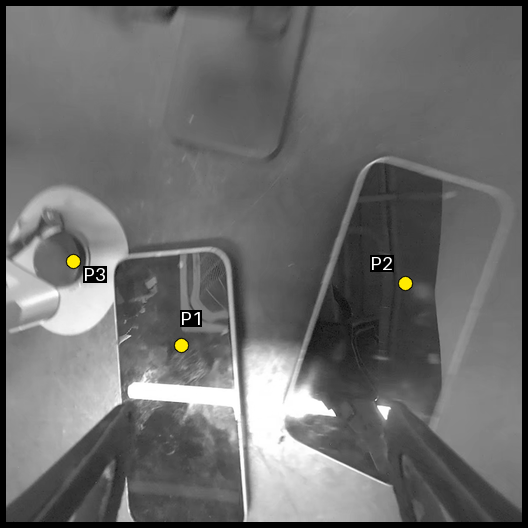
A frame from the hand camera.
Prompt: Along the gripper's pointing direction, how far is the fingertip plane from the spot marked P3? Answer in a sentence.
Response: The axial distance from the jaws to the spot marked P3 is 9.4 centimeters.

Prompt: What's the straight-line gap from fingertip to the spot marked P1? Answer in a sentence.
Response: The gap between the jaw tips and the spot marked P1 is about 8.8 centimeters.

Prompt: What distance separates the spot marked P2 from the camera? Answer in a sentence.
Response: The z-distance from the camera to the spot marked P2 is 14.7 centimeters.

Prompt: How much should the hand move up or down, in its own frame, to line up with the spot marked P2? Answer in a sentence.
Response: In the end effector's frame, the spot marked P2's up/down displacement from the approach line is 1.0 centimeters up.

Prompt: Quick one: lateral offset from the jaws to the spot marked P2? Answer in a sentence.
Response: To be in line with the spot marked P2, the fingertips should slide 7.5 centimeters to the right.

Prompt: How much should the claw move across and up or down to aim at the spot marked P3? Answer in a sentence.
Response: The gripper is lined up with the spot marked P3 once it moves 11.1 centimeters to the left and 0.6 centimeters up.

